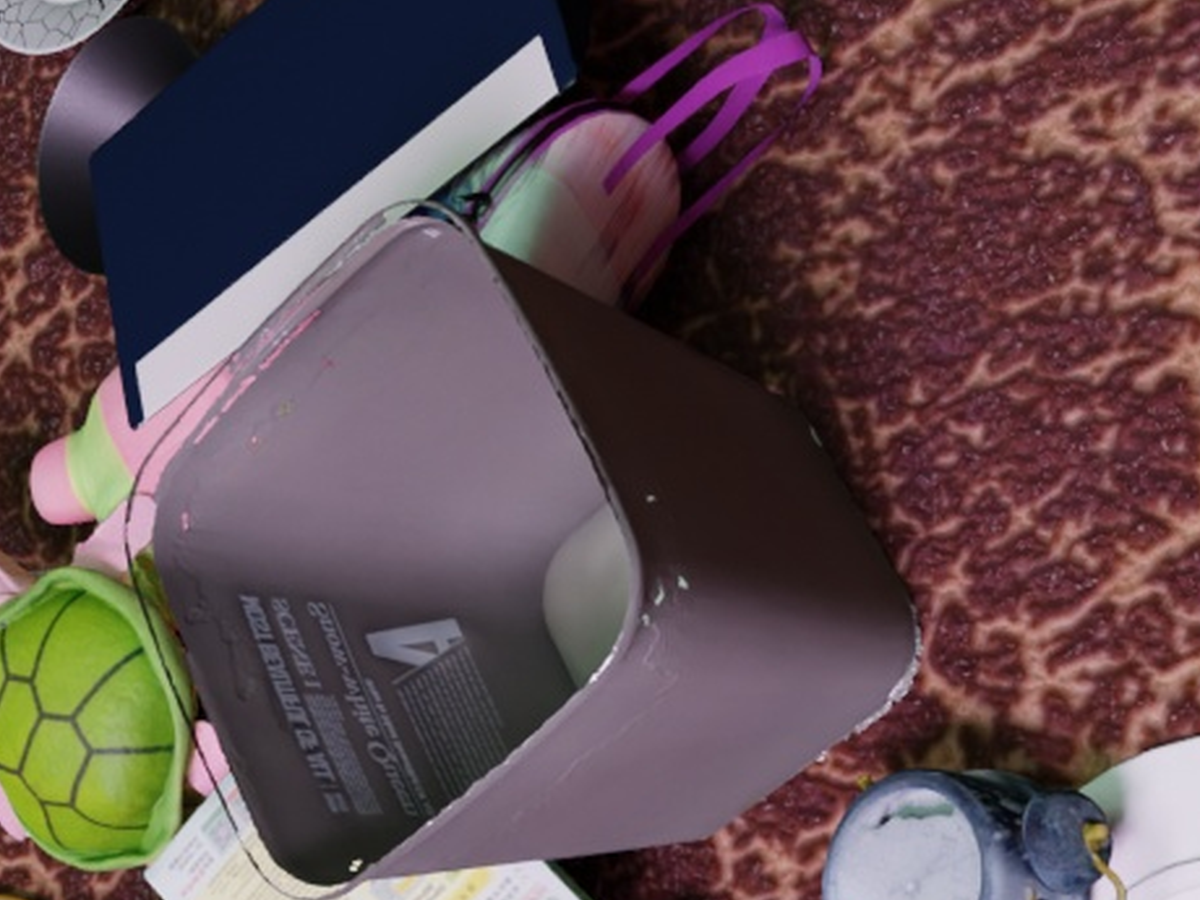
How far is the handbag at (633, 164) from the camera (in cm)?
93.5
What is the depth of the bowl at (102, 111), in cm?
116.9
